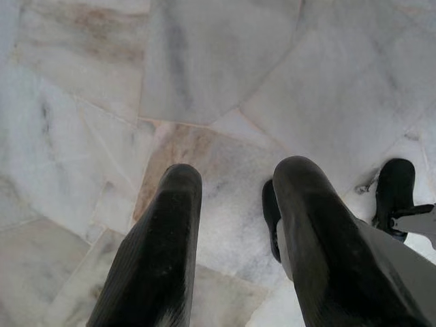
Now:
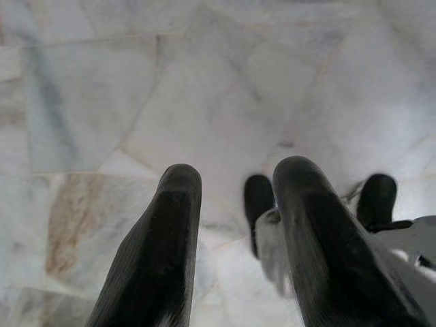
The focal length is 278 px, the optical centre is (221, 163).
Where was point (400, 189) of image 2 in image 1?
out of view
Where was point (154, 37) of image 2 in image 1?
[300, 0]
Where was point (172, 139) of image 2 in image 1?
[295, 110]
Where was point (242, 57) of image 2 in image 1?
[388, 39]
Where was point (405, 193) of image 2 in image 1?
out of view
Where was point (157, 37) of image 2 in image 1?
[303, 0]
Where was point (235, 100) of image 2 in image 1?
[370, 82]
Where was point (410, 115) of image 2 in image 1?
out of view
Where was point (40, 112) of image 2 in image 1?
[161, 54]
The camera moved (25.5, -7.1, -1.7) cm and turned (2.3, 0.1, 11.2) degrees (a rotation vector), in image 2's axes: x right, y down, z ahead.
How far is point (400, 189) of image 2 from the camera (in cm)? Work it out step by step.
In image 1: out of view, so can't triangulate
Depth ~ 61.9 cm
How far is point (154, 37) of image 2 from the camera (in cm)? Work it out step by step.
In image 1: (300, 0)
Lens distortion: small
Without the rotation = (300, 0) rotated by (-2.3, -0.1, -11.2) degrees = (266, 3)
Disparity in x = 266 - 154 = 112 px
Pixels from centre = 266 - 221 = 45 px
Depth = (focal length * move right - pixels from centre * move ahead) / disparity = (278 * 25.5 - 45 * (-1.7)) / 112 = (7089 - (-76.5)) / 112 = 7165.5 / 112 = 64.0 cm
